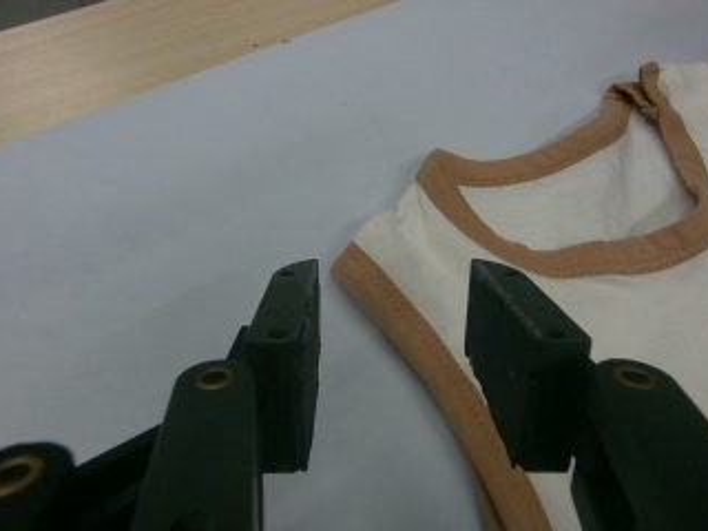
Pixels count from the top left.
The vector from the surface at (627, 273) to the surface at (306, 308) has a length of 12.7 centimetres.
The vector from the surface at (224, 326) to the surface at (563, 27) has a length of 21.0 centimetres.
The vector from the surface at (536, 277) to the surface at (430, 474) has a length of 7.3 centimetres.
